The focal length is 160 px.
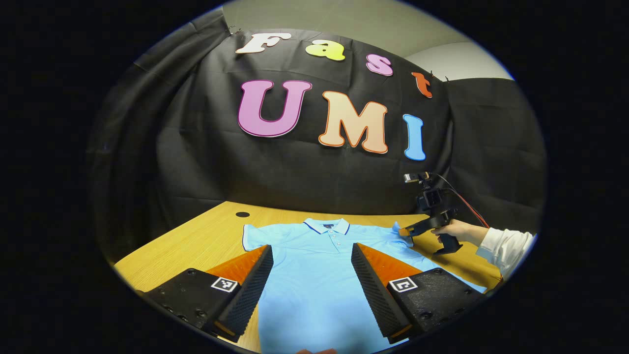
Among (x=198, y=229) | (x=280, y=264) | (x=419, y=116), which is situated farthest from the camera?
(x=419, y=116)

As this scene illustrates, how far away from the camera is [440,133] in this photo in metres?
0.652

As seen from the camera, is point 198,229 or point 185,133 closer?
point 198,229

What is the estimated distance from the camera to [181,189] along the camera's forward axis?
55.6 cm

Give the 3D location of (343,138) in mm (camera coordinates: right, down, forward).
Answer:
(124, -204, 641)

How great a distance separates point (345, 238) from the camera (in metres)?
0.452

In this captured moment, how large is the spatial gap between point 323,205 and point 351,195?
0.426 ft

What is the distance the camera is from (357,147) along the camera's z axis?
0.648 metres

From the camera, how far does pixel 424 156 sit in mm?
662

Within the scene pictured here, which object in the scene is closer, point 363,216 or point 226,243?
point 226,243

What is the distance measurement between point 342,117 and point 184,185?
2.697 feet

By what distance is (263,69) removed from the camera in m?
0.567

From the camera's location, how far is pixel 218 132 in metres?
0.583

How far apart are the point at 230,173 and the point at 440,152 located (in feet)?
3.594

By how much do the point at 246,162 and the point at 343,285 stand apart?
614 millimetres

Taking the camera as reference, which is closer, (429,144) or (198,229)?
(198,229)

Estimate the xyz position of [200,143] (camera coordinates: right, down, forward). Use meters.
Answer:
(-0.524, -0.198, 0.569)

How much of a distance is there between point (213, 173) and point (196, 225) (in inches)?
12.75

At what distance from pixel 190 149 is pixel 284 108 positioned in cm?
49.3

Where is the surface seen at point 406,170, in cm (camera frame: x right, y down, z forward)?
(44.6, -5.6, 66.8)

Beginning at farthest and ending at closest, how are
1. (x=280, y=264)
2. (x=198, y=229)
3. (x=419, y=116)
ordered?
(x=419, y=116), (x=198, y=229), (x=280, y=264)

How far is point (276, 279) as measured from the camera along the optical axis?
234mm

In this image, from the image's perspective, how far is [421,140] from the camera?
65.7cm
